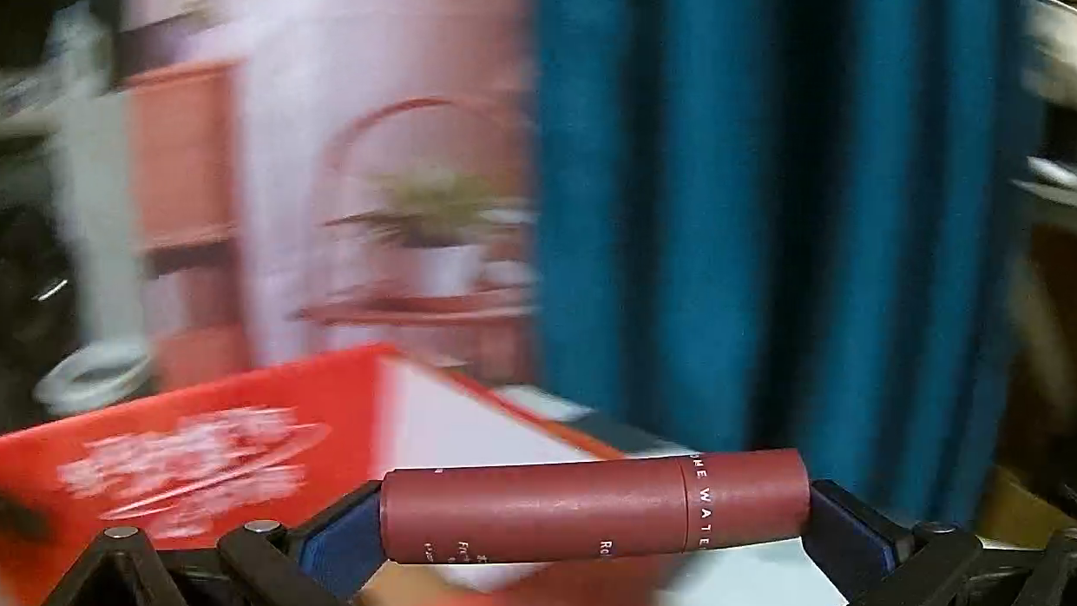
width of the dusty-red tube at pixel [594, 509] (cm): 2
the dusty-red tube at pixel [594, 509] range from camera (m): 0.12
